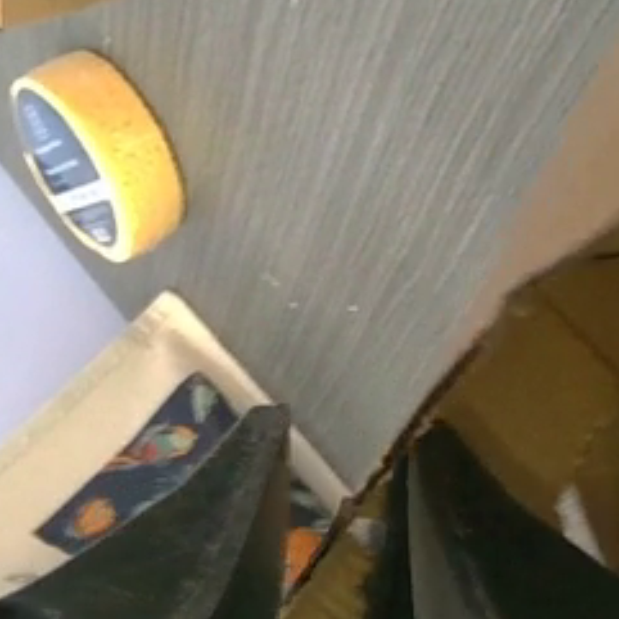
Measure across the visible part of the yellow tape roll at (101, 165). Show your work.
True size ≈ 10.6 cm
Edge pixels: (51, 60), (145, 249)
Apparent size = sqrt((145 - 51)^2 + (249 - 60)^2) = 211 px
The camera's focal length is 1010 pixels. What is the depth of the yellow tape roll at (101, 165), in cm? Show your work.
Depth = focal length * true size / apparent size = 1010 * 10.6 / 211 = 50.7 cm
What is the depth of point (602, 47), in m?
0.27
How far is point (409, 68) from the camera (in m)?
0.34
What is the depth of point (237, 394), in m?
0.60
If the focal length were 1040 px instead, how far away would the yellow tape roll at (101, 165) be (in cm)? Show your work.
Depth = focal length * true size / apparent size = 1040 * 10.6 / 211 = 52.2 cm
